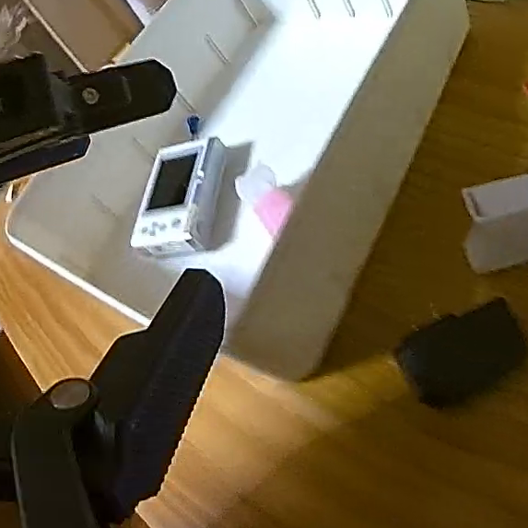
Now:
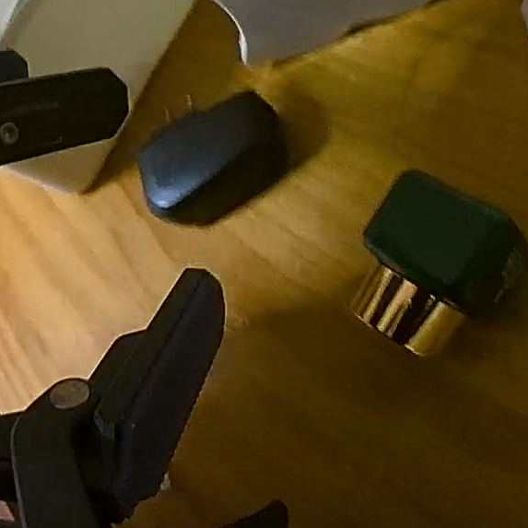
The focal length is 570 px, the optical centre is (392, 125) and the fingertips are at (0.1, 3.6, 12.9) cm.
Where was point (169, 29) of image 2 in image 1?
[368, 240]
